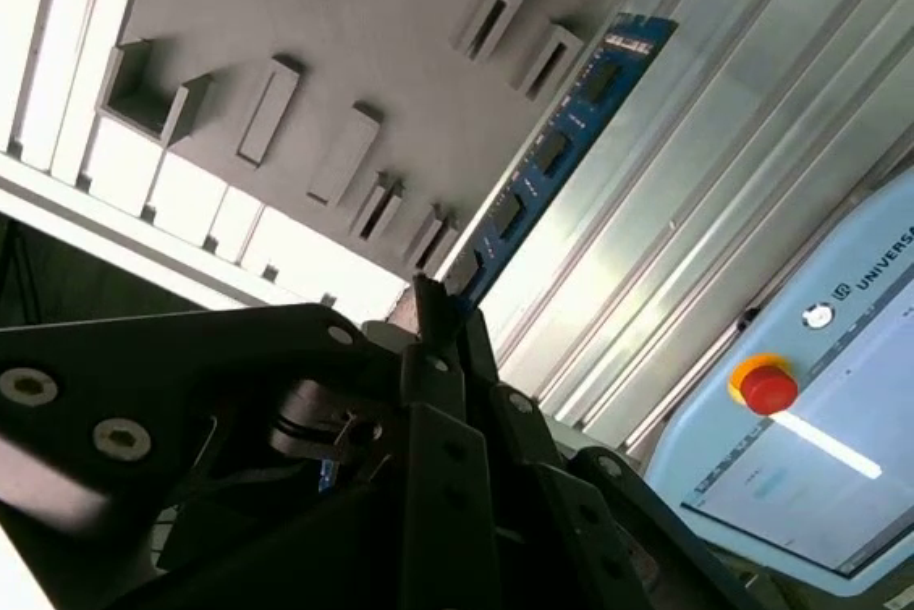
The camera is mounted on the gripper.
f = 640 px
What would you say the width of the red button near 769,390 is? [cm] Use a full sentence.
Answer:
Width-wise, the red button near 769,390 comes in at 3.0 centimetres.
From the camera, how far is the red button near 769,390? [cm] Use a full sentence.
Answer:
Measured from the camera, the red button near 769,390 is 37.6 centimetres away.
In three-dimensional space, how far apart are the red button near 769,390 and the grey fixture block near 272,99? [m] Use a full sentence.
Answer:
A string stretched from the red button near 769,390 to the grey fixture block near 272,99 would measure 0.326 metres.
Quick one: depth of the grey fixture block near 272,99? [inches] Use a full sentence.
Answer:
From the lens, the grey fixture block near 272,99 is about 13.1 inches away.
